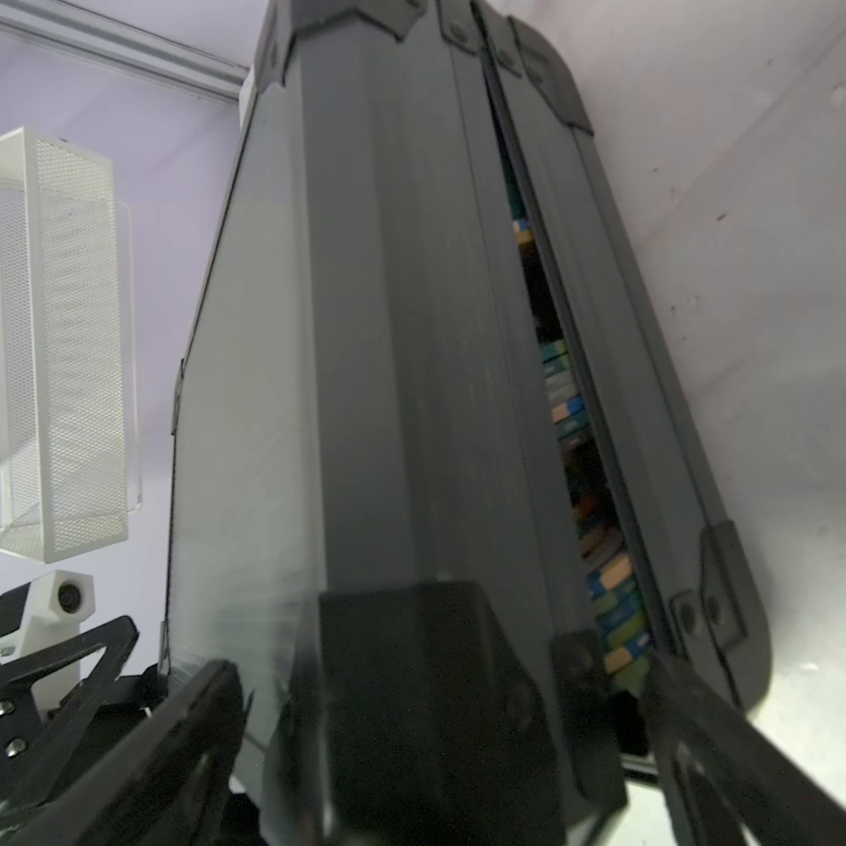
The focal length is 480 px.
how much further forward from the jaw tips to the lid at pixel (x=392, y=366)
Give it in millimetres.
approximately 21 millimetres

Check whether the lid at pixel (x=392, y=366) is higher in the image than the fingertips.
yes

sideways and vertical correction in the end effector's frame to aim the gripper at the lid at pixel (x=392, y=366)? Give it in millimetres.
9 millimetres to the left and 56 millimetres up

